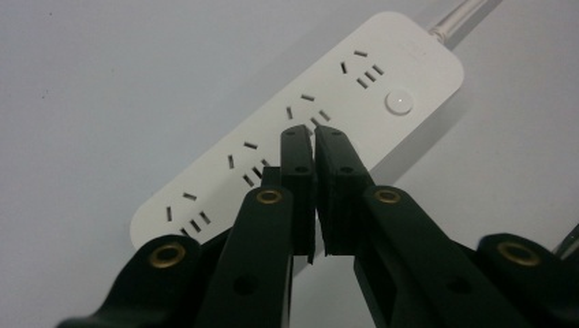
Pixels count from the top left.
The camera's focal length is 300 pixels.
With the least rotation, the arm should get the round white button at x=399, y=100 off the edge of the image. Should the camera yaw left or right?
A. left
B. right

A.

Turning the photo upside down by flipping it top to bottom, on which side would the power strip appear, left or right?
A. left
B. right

B.

